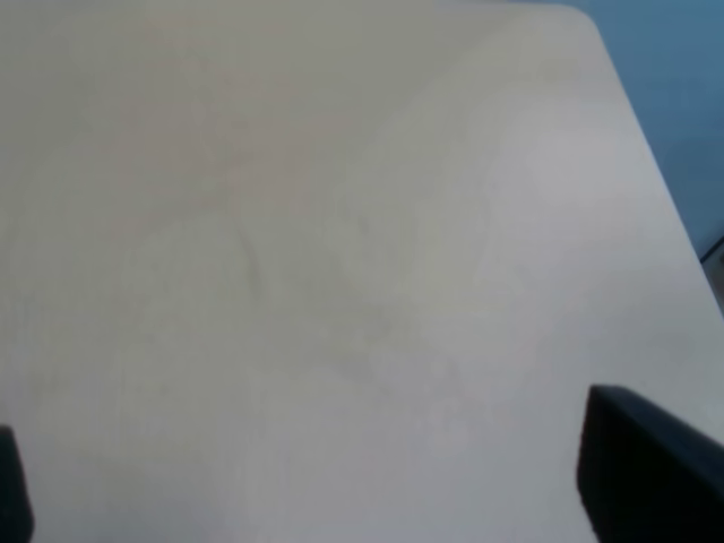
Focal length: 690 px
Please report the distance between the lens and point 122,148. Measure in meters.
about 0.501 m
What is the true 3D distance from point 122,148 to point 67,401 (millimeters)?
about 195 mm
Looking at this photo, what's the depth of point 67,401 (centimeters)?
about 39.4 cm
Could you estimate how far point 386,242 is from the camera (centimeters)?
about 48.0 cm
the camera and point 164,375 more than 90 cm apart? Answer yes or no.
no
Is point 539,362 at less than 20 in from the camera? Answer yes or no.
yes
